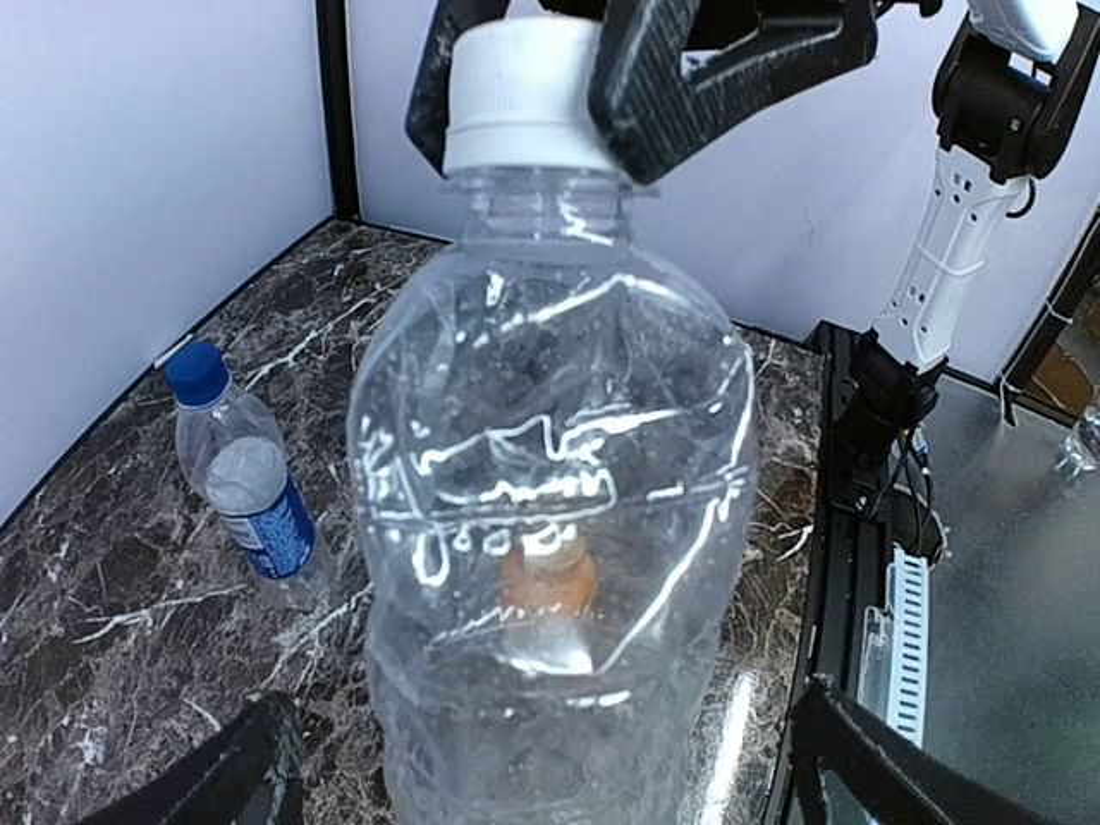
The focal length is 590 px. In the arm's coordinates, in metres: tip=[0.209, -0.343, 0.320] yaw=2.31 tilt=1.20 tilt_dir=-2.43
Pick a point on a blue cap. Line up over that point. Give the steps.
Blue cap: at (196, 370)
Going straight down, the gripper lands at: (550, 727)
Gap right in the picture ≈ -0.161 m
Gap up in the picture ≈ 0.166 m
Picture right, in the arm's axes = (cos(yaw), sin(yaw)) = (cos(2.31), sin(2.31)) = (-0.674, 0.739)
Picture up, in the arm's axes = (-sin(yaw), cos(yaw)) = (-0.739, -0.674)
Move = gap right * picture right + gap up * picture up = -0.161 * (-0.674, 0.739) + 0.166 * (-0.739, -0.674) = (-0.014, -0.231) m
New position = tip + move = (0.209, -0.343) + (-0.014, -0.231) = (0.195, -0.574) m
Length of the move = sqrt((-0.014)^2 + (-0.231)^2) = 0.231 m
Lined up before moving (within 0.02 m)? 0.231 >= 0.02, so no
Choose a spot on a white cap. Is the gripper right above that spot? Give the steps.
White cap: at (521, 69)
Going straight down, the gripper lands at: (550, 727)
Gap right in the picture ≈ -0.009 m
Gap up in the picture ≈ 0.049 m
Picture right, in the arm's axes = (cos(yaw), sin(yaw)) = (cos(2.31), sin(2.31)) = (-0.674, 0.739)
Picture up, in the arm's axes = (-sin(yaw), cos(yaw)) = (-0.739, -0.674)
Move = gap right * picture right + gap up * picture up = -0.009 * (-0.674, 0.739) + 0.049 * (-0.739, -0.674) = (-0.030, -0.040) m
New position = tip + move = (0.209, -0.343) + (-0.030, -0.040) = (0.179, -0.383) m
Length of the move = sqrt((-0.030)^2 + (-0.040)^2) = 0.050 m
Lined up (within 0.02 m)? 0.050 >= 0.02, so no
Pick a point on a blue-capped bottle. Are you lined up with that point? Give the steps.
Blue-capped bottle: at (231, 447)
Going straight down, the gripper lands at: (550, 727)
Gap right in the picture ≈ -0.155 m
Gap up in the picture ≈ 0.158 m
Picture right, in the arm's axes = (cos(yaw), sin(yaw)) = (cos(2.31), sin(2.31)) = (-0.674, 0.739)
Picture up, in the arm's axes = (-sin(yaw), cos(yaw)) = (-0.739, -0.674)
Move = gap right * picture right + gap up * picture up = -0.155 * (-0.674, 0.739) + 0.158 * (-0.739, -0.674) = (-0.012, -0.221) m
New position = tip + move = (0.209, -0.343) + (-0.012, -0.221) = (0.197, -0.564) m
Length of the move = sqrt((-0.012)^2 + (-0.221)^2) = 0.221 m
Lined up (within 0.02 m)? 0.221 >= 0.02, so no
